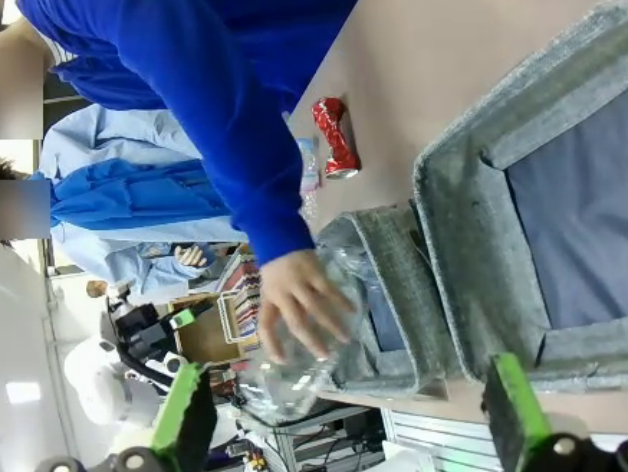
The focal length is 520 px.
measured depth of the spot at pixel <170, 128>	1.31 meters
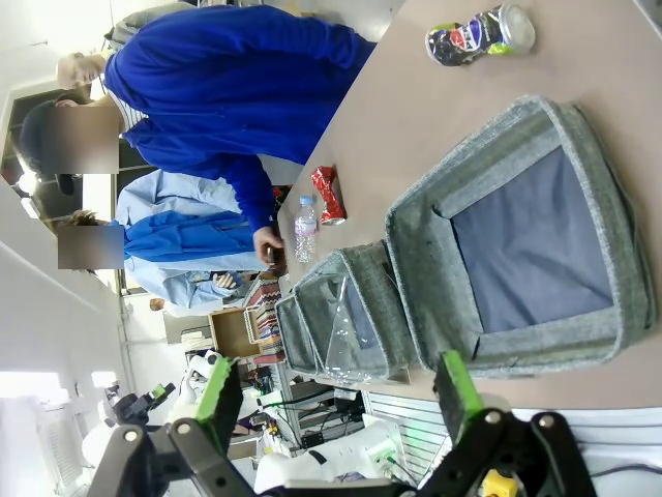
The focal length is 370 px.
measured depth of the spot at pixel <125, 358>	4.91 meters
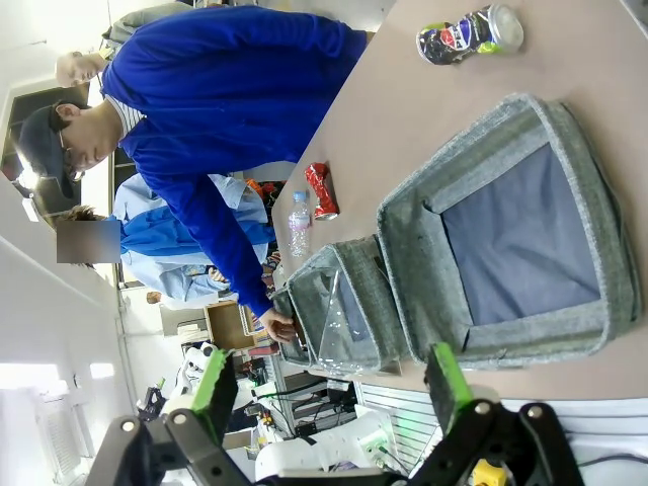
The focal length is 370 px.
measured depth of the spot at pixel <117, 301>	5.26 meters
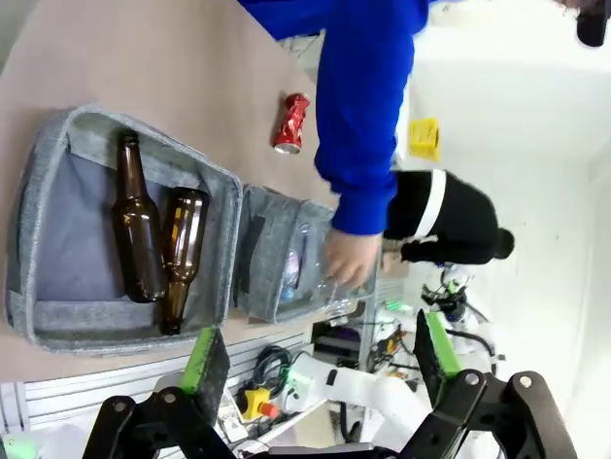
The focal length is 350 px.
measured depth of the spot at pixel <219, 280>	0.48 meters
